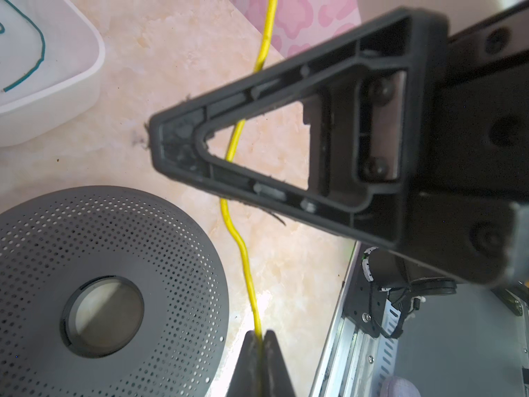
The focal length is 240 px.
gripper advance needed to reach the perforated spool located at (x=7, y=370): 3.1 cm
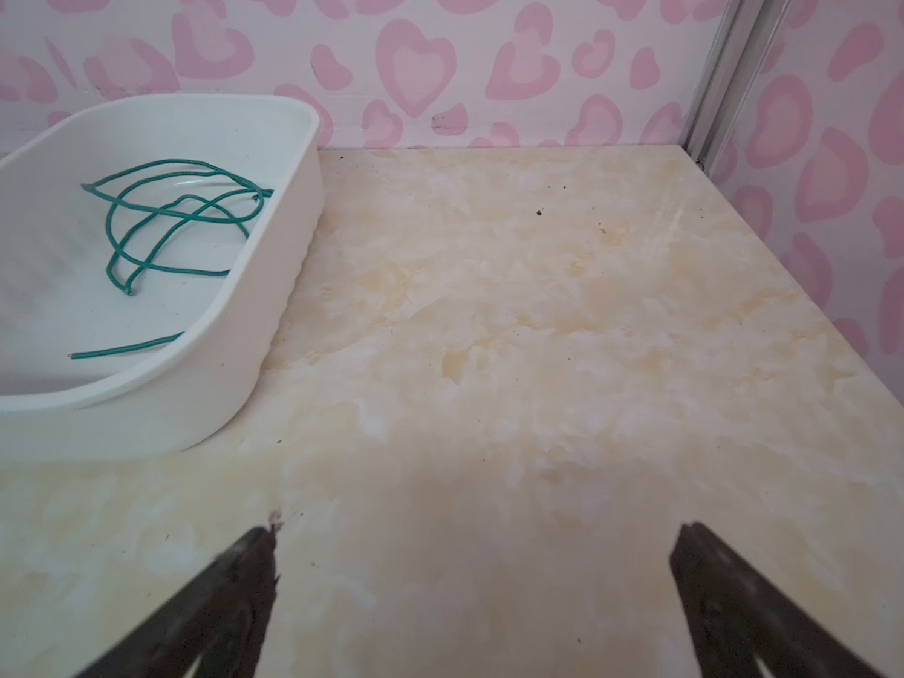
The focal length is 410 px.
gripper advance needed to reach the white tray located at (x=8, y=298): 14.3 cm
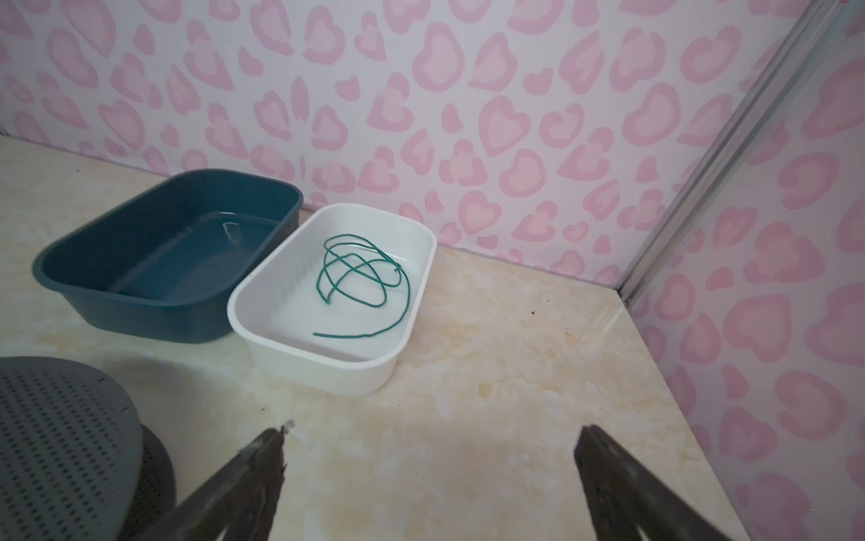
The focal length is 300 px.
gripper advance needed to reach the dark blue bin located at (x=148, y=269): 25.9 cm
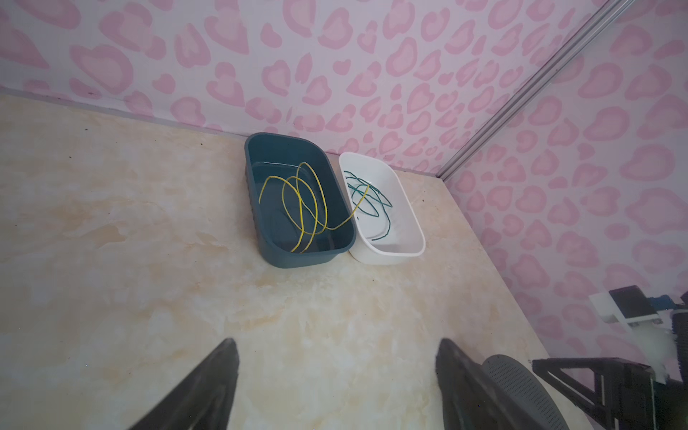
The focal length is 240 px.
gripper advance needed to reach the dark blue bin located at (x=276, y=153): 42.4 cm
